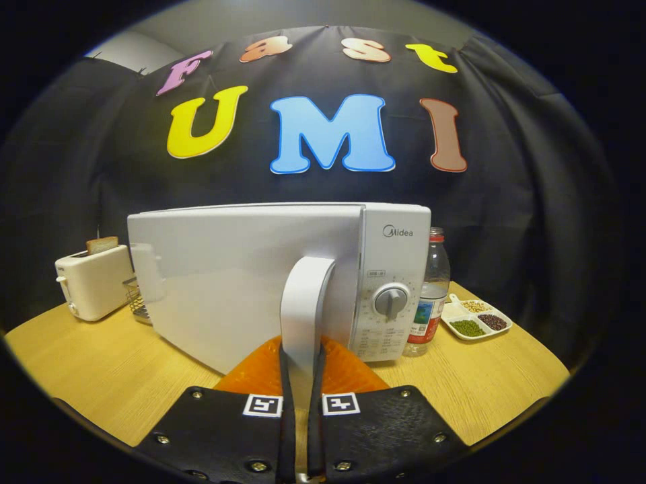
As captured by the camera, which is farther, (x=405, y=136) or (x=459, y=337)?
(x=405, y=136)

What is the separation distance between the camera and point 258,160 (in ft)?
1.85

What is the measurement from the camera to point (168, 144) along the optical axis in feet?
1.82

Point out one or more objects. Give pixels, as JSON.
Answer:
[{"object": "clear water bottle", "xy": [431, 296]}, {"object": "wooden table", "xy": [101, 370]}, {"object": "white toaster", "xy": [93, 281]}, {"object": "small wire basket", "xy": [136, 301]}, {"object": "white microwave", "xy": [242, 269]}]

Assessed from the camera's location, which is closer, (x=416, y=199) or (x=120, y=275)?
(x=120, y=275)

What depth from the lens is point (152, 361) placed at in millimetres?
207

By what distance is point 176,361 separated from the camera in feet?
0.74

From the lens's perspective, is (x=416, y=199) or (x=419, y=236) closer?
(x=419, y=236)

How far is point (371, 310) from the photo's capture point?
22.4cm

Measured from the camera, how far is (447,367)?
0.756ft

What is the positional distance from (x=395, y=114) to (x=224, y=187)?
1.849 ft

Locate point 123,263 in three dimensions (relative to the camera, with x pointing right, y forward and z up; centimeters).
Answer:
(-48.3, 37.1, -5.5)

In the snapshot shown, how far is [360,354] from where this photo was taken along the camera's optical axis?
245 mm

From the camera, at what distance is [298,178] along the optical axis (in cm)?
56.8

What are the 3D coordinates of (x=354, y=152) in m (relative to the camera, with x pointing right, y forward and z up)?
(0.090, 0.545, 0.274)

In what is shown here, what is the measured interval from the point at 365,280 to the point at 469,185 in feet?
1.90

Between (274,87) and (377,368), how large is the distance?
2.765 ft

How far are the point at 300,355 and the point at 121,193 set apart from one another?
0.96m
